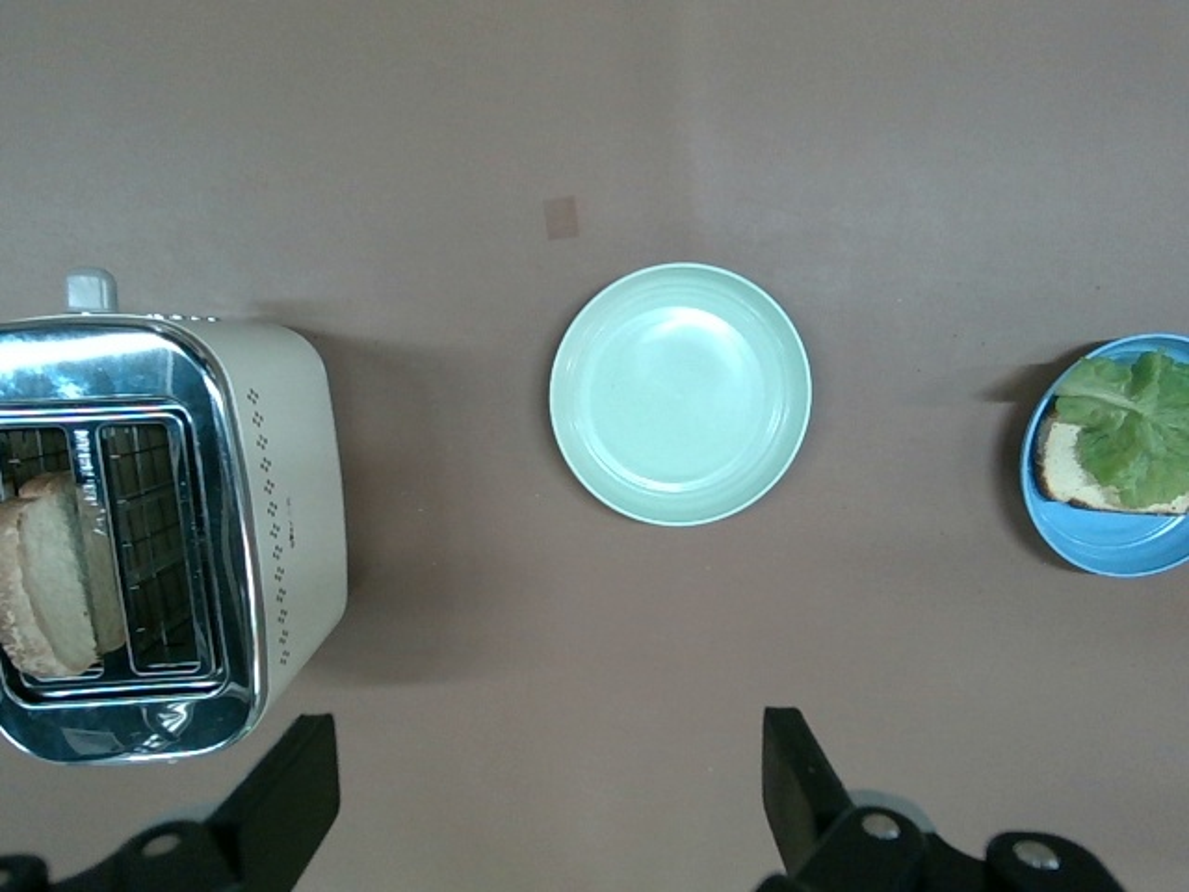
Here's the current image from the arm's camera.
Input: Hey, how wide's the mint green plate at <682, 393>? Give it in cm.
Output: around 20.0 centimeters
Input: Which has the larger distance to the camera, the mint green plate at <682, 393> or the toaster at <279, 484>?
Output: the mint green plate
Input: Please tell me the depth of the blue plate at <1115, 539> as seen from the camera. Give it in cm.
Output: around 60.0 centimeters
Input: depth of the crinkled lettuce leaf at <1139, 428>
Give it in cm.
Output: around 56.9 centimeters
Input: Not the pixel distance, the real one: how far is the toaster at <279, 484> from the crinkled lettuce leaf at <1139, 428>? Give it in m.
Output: around 0.638 meters
